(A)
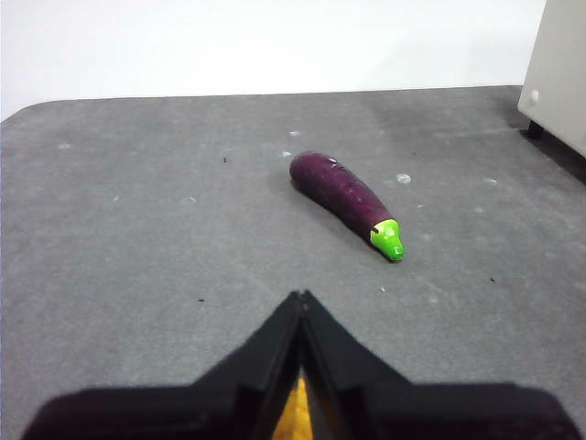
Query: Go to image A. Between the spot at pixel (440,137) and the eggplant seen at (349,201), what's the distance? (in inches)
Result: Around 10.3 inches
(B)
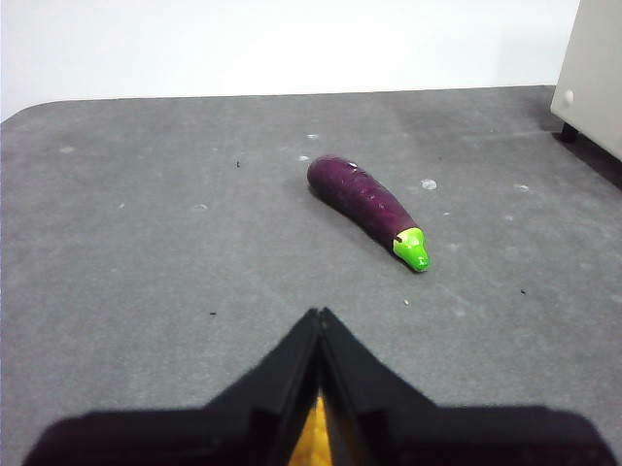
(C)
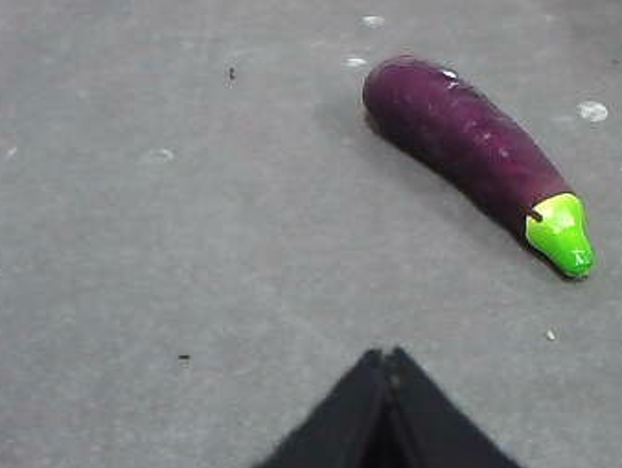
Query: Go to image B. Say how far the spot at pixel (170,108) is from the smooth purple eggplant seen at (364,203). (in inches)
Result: Around 17.1 inches
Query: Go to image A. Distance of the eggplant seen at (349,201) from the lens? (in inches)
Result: Around 14.4 inches
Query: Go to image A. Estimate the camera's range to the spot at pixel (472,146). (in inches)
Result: Around 20.9 inches
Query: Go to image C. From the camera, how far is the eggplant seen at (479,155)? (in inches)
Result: Around 14.2 inches
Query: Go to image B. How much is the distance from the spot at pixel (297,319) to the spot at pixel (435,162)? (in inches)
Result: Around 11.4 inches
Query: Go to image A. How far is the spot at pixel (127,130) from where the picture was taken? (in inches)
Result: Around 23.2 inches
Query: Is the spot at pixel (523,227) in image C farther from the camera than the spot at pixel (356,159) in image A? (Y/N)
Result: N
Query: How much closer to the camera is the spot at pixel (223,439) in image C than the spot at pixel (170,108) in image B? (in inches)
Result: 15.5 inches
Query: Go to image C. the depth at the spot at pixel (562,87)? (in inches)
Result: Around 18.6 inches
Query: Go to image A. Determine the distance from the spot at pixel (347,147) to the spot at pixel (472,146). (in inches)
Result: Around 6.2 inches
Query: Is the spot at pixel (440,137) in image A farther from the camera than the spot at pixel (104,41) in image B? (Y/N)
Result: N
